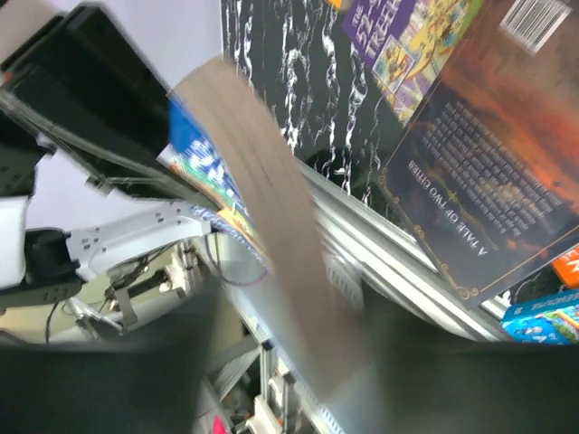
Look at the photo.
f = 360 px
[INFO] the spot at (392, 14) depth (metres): 0.320
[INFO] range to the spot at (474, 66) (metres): 0.228
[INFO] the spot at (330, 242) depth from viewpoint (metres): 0.555
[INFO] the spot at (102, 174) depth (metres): 0.229
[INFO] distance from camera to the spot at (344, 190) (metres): 0.490
